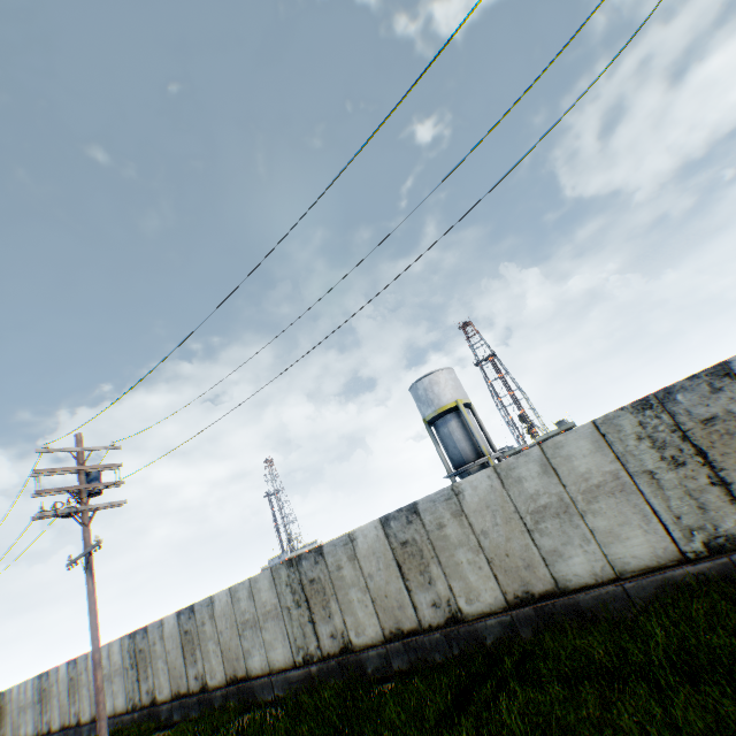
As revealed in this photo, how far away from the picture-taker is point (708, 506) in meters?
6.83

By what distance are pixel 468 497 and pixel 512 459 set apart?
1482mm

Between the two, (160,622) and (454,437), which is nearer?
(160,622)

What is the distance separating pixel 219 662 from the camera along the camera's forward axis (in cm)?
1338

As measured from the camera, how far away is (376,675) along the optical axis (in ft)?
32.6

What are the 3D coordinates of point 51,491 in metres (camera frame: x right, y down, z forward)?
(-9.36, 3.65, 10.87)

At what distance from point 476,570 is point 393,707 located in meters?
3.24

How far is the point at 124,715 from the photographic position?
1611 centimetres

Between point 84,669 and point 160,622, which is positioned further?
point 84,669

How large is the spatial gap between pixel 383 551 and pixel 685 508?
23.0ft

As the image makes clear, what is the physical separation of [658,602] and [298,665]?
1018cm

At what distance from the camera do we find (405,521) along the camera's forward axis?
1012 cm

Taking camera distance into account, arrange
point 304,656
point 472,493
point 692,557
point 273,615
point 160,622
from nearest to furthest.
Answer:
point 692,557 → point 472,493 → point 304,656 → point 273,615 → point 160,622

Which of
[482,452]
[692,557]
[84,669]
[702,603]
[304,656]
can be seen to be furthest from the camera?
[482,452]

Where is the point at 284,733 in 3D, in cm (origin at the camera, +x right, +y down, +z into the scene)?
(-198, 867, 874)

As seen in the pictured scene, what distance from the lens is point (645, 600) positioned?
7.11 metres

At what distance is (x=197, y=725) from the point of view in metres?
12.3

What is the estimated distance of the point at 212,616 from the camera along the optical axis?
1391 cm

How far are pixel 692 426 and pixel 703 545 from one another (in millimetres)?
2185

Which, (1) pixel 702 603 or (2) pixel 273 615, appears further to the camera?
(2) pixel 273 615

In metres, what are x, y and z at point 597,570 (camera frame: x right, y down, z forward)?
(4.75, 4.20, 7.62)

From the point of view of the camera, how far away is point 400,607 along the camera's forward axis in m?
9.86

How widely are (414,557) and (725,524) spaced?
21.3 ft
